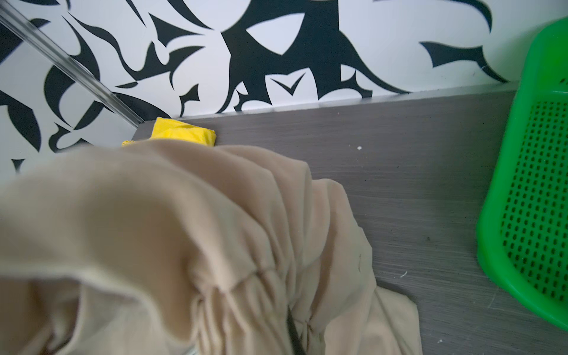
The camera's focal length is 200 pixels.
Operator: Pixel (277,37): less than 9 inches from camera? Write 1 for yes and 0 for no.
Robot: 0
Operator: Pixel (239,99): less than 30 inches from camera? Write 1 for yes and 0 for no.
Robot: 1
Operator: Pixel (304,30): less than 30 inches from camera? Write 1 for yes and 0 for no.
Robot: 1
